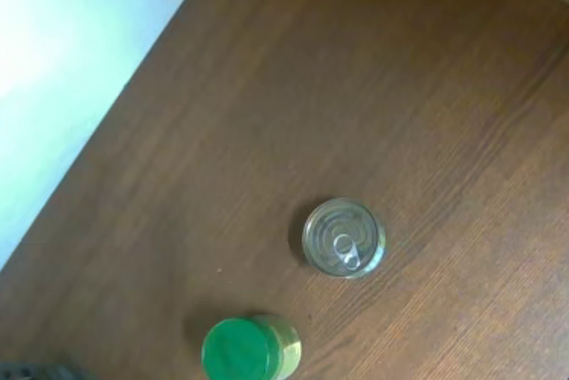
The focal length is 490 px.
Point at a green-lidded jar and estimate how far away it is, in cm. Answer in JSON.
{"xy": [254, 347], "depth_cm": 42.2}
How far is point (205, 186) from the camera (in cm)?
56.1
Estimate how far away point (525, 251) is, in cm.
44.0
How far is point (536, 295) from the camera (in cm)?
43.1
